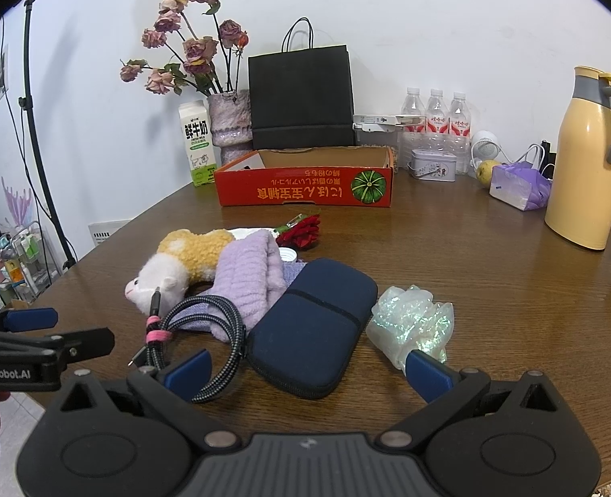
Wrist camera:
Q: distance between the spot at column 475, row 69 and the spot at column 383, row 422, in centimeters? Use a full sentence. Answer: The distance from the spot at column 475, row 69 to the spot at column 383, row 422 is 84.2 cm.
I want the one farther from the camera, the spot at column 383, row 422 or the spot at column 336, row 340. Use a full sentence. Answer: Of the spot at column 383, row 422 and the spot at column 336, row 340, the more distant from the viewpoint is the spot at column 336, row 340.
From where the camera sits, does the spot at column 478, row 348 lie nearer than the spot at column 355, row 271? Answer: yes
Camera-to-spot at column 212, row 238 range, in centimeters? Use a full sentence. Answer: The spot at column 212, row 238 has a depth from the camera of 31.7 cm.
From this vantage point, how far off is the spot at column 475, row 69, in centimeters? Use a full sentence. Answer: From where the picture was taken, the spot at column 475, row 69 is about 59.8 cm away.
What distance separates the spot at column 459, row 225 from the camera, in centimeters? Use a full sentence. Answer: From where the picture was taken, the spot at column 459, row 225 is about 42.4 cm away.
